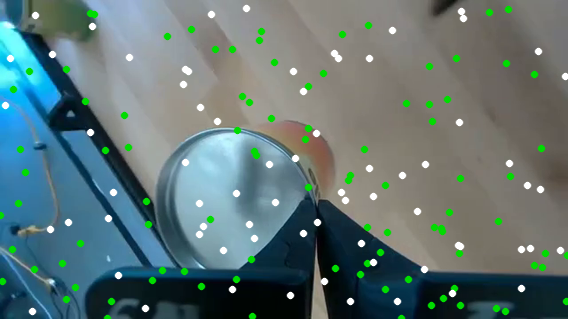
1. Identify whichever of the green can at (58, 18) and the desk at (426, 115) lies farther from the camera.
The green can.
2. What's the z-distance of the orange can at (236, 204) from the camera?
Approximately 12.1 centimeters.
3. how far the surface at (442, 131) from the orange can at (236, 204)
Approximately 28.8 centimeters.
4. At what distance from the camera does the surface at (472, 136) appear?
Approximately 31.5 centimeters.
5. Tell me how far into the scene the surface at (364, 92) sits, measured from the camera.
Approximately 34.6 centimeters.
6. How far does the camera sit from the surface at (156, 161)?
Approximately 48.3 centimeters.
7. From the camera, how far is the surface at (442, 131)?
Approximately 32.4 centimeters.
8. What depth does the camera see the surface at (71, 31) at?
Approximately 46.2 centimeters.
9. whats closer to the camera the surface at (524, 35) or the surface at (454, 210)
The surface at (524, 35).
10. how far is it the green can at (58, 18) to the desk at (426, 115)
Approximately 54.7 centimeters.
